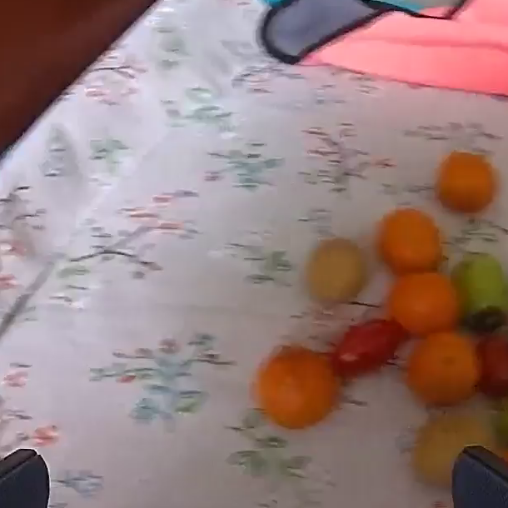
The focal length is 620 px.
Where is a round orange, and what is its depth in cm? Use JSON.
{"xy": [442, 369], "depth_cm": 23.9}
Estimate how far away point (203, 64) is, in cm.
40.3
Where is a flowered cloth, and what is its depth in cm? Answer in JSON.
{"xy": [95, 312], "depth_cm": 31.1}
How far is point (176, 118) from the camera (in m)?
0.378
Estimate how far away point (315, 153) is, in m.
0.370
